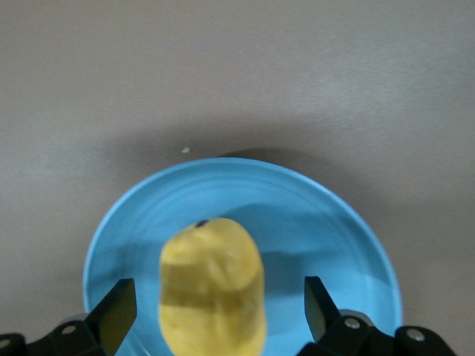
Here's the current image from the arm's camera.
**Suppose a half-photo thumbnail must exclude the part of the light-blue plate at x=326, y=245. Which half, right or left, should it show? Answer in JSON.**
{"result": "left"}

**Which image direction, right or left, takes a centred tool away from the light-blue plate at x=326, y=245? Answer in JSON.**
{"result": "left"}

